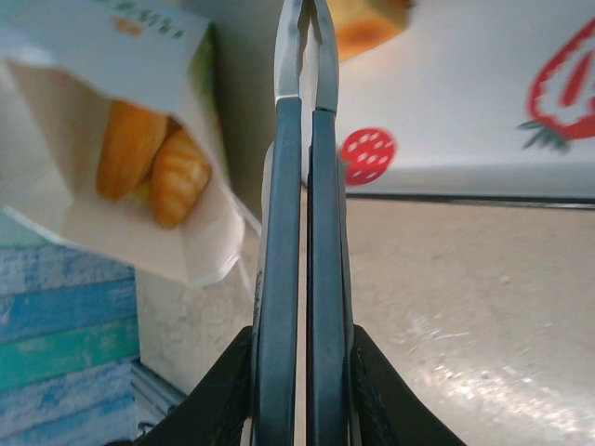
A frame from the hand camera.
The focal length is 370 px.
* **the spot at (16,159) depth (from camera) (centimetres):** 28.0
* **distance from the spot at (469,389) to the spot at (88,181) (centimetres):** 37.4
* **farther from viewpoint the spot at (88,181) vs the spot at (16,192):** spot at (88,181)
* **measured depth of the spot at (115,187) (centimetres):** 37.1
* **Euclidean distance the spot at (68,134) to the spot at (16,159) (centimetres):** 5.7
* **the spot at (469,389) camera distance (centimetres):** 22.6
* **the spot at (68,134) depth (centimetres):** 32.6
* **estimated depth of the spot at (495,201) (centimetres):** 19.4
